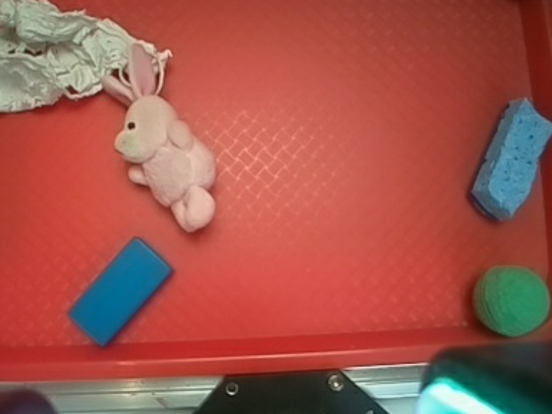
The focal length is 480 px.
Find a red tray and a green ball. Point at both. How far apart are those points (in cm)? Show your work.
Red tray: at (360, 317), depth ≈ 29.5 cm
Green ball: at (512, 300), depth ≈ 27.0 cm
Gap across the image ≈ 8.5 cm
Depth gap = 29.5 − 27.0 = 2.5 cm
Distance = √(gap across the image² + depth gap²) = √(8.5² + 2.5²) = 8.9 cm
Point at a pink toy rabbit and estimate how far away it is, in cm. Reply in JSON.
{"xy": [164, 152], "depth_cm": 27.1}
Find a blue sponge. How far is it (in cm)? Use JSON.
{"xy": [512, 158], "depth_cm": 28.9}
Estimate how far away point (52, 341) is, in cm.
29.0
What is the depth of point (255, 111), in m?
0.302
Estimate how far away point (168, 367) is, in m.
0.274
